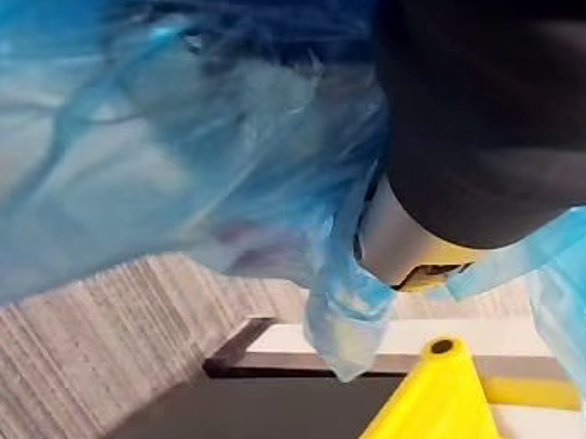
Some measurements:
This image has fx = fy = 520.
### the depth at the surface at <118, 146>?
(A) 14.0 cm
(B) 9.9 cm
(C) 19.8 cm
(A) 14.0 cm

### depth of the surface at <108, 105>
(A) 6.5 cm
(B) 13.6 cm
(B) 13.6 cm

### Which is closer to where the photo was taken from, the surface at <496, 21> or the surface at <151, 108>?
(A) the surface at <151, 108>
(B) the surface at <496, 21>
(B) the surface at <496, 21>

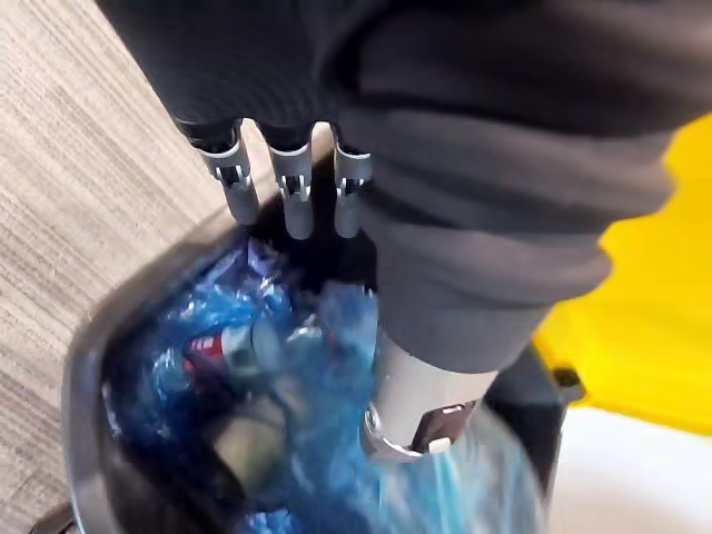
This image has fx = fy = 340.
### the depth at the surface at <157, 71>?
(A) 7.3 cm
(B) 10.4 cm
(C) 14.8 cm
(A) 7.3 cm

### depth of the surface at <134, 21>
(A) 6.1 cm
(B) 13.1 cm
(A) 6.1 cm

### Which is closer to where the photo was taken from, the surface at <178, 439> or the surface at <676, 56>?
(A) the surface at <178, 439>
(B) the surface at <676, 56>
(B) the surface at <676, 56>

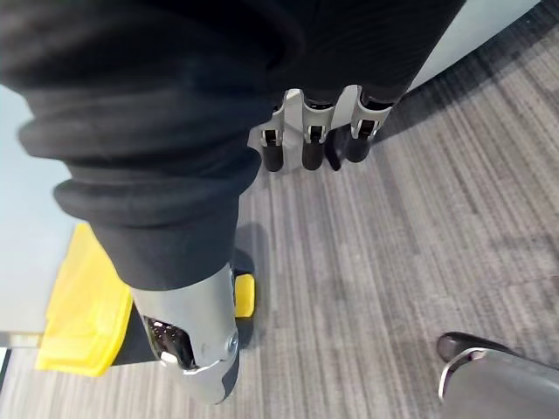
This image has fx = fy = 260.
### the depth at the surface at <237, 118>?
(A) 2.4 cm
(B) 1.1 cm
(C) 10.8 cm
(D) 5.1 cm
(D) 5.1 cm

### depth of the surface at <452, 307>
(A) 97.3 cm
(B) 51.5 cm
(C) 347.2 cm
(D) 183.8 cm
(B) 51.5 cm

### Which is closer to where the photo was taken from, the surface at <422, 99> or the surface at <155, 304>?
(A) the surface at <422, 99>
(B) the surface at <155, 304>
(B) the surface at <155, 304>

